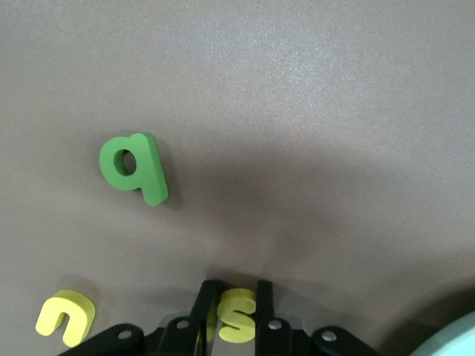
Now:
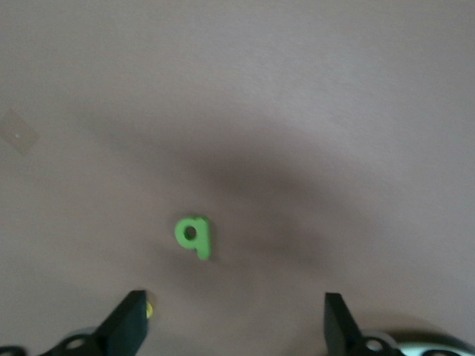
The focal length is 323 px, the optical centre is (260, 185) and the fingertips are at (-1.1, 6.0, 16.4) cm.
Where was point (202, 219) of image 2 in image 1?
[142, 135]
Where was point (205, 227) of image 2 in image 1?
[149, 148]
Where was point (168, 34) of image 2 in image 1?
out of view
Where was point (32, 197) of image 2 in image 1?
out of view
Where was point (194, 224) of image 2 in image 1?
[129, 146]
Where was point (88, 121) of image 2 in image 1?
out of view
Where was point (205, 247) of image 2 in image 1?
[156, 183]
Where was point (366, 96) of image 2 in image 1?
out of view
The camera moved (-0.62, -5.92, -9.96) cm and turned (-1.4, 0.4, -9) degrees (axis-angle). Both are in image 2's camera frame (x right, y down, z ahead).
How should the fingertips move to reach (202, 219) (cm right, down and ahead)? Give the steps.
Same point in image 1: (142, 135)
Lens distortion: small
Without the rotation = (142, 135) rotated by (1.4, -0.4, 9) degrees = (149, 109)
Disparity in y = 109 − 219 = -110 px
Pixels from centre = 109 − 185 = -76 px
Depth = (focal length × move down − pixels from centre × move ahead) ÷ disparity = (323 × (-5.92) − (-76) × (-9.96)) ÷ (-110) = (-1912.16 − 756.96) ÷ (-110) = -2669.12 ÷ (-110) = 24.3 cm
Right of the camera = (x − centre x) × depth ÷ focal length = (202 − 260) × 24.3 ÷ 323 = -4.4 cm
Down from the camera = (y − centre y) × depth ÷ focal length = (219 − 185) × 24.3 ÷ 323 = 2.6 cm
Offset = (right, down, depth) − fingertips = (-4.4, 2.6, 24.3) − (-1.1, 6.0, 16.4) = (-3.3, -3.4, 7.9) cm
Between the fingers? no
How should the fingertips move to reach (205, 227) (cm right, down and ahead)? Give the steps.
Same point in image 1: (149, 148)
Lens distortion: small
Without the rotation = (149, 148) rotated by (1.4, -0.4, 9) degrees = (154, 123)
Disparity in y = 123 − 227 = -104 px
Pixels from centre = 123 − 185 = -62 px
Depth = (focal length × move down − pixels from centre × move ahead) ÷ disparity = (323 × (-5.92) − (-62) × (-9.96)) ÷ (-104) = (-1912.16 − 617.52) ÷ (-104) = -2529.68 ÷ (-104) = 24.3 cm
Right of the camera = (x − centre x) × depth ÷ focal length = (205 − 260) × 24.3 ÷ 323 = -4.1 cm
Down from the camera = (y − centre y) × depth ÷ focal length = (227 − 185) × 24.3 ÷ 323 = 3.2 cm
Offset = (right, down, depth) − fingertips = (-4.1, 3.2, 24.3) − (-1.1, 6.0, 16.4) = (-3.0, -2.8, 7.9) cm
Between the fingers? no
